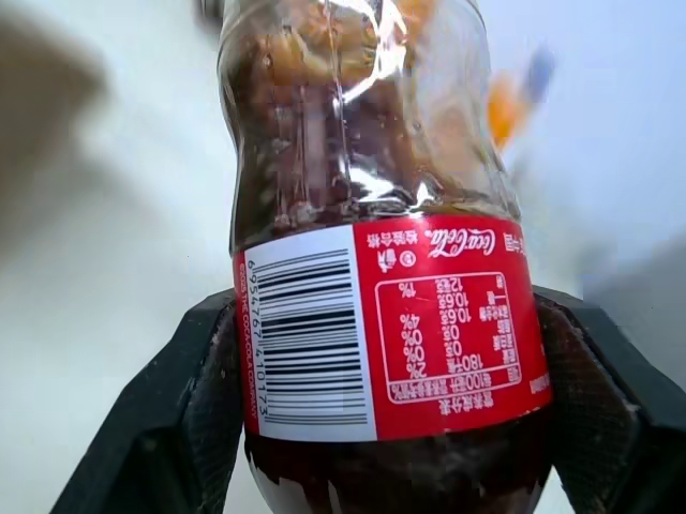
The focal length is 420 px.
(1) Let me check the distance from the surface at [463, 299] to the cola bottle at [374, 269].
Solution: 1.5 cm
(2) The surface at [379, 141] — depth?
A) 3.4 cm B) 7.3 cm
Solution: B
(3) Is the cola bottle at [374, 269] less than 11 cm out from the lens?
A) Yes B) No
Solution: A
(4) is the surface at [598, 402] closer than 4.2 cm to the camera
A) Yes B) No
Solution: B
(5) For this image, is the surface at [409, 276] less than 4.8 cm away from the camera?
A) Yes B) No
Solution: B
